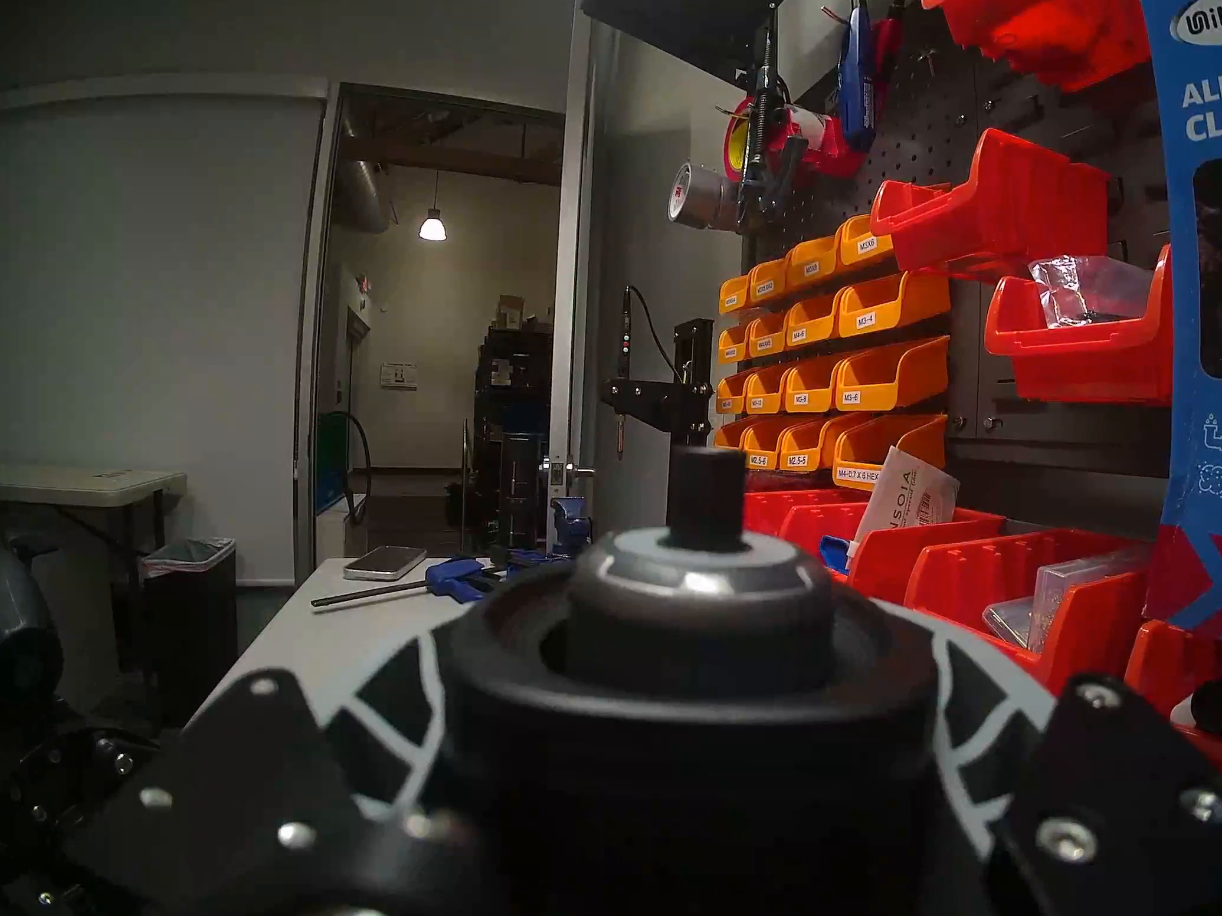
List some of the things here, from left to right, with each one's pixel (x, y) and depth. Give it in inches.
1. black trash can: [189, 584], 67.9 in
2. smartphone: [386, 563], 30.1 in
3. blue handled tool: [465, 580], 27.6 in
4. red plastic bin: [765, 513], 21.7 in
5. orange plastic bin: [765, 333], 30.7 in
6. orange plastic bin: [809, 445], 26.5 in
7. orange plastic bin: [810, 321], 27.3 in
8. orange plastic bin: [860, 454], 23.5 in
9. red plastic bin: [881, 567], 15.8 in
10. orange plastic bin: [889, 302], 23.5 in
11. orange plastic bin: [890, 377], 23.4 in
12. red plastic bin: [1021, 202], 13.8 in
13. clear plastic bag: [1074, 291], 12.0 in
14. red plastic bin: [1094, 627], 10.2 in
15. red plastic bin: [1130, 360], 9.7 in

